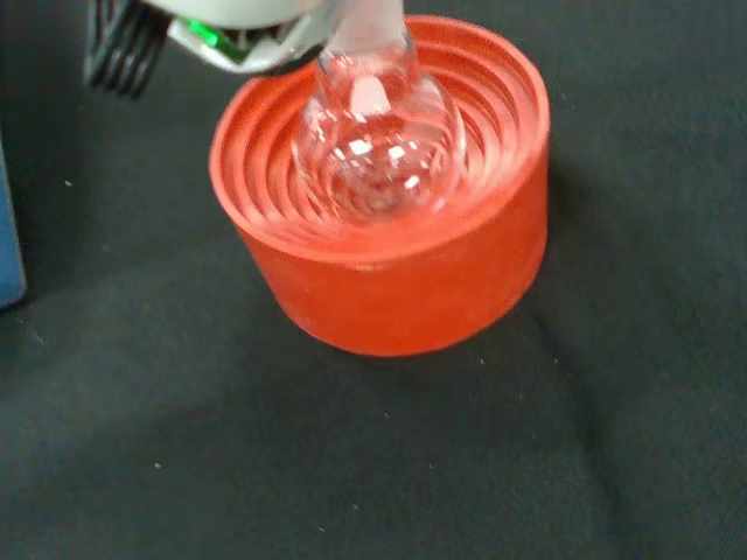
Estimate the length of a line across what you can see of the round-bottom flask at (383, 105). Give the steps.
Physical size: about 4.1 cm
Edge pixels: (298, 135), (439, 86)
Size in the image = sqrt((439 - 298)^2 + (135 - 86)^2) = 149 px
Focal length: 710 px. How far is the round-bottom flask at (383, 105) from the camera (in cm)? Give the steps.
Distance = focal length * physical size / size in the image = 710 * 4.1 / 149 = 19.5 cm
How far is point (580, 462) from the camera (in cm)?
18.2
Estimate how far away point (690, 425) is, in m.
0.18
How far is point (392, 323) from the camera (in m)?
0.20
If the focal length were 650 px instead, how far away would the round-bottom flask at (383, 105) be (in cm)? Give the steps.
Distance = focal length * physical size / size in the image = 650 * 4.1 / 149 = 17.9 cm
